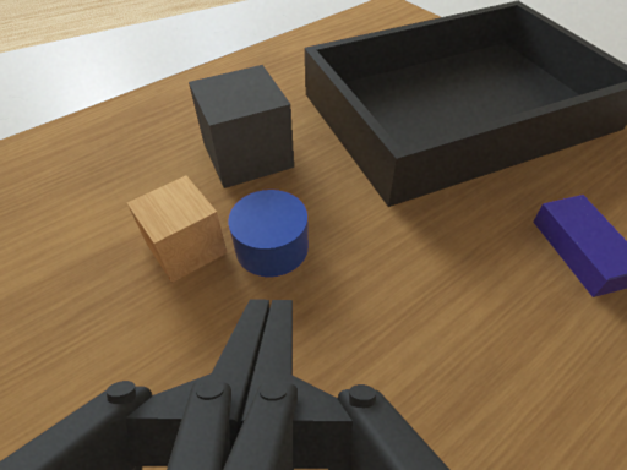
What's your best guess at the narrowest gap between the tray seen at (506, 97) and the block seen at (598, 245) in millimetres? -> Around 46 mm
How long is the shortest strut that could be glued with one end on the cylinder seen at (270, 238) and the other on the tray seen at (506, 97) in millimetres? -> Around 56 mm
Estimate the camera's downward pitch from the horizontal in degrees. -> Around 50 degrees
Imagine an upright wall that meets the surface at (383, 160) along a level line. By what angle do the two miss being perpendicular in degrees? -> Around 90 degrees
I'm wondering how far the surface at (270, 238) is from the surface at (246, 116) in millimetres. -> Around 78 mm
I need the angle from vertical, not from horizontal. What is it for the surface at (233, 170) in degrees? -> Around 0 degrees
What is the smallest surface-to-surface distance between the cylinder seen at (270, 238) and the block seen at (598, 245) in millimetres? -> Around 136 mm
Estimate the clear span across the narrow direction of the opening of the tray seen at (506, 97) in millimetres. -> Around 123 mm
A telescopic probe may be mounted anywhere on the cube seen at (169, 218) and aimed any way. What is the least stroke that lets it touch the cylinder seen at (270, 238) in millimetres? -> Around 5 mm
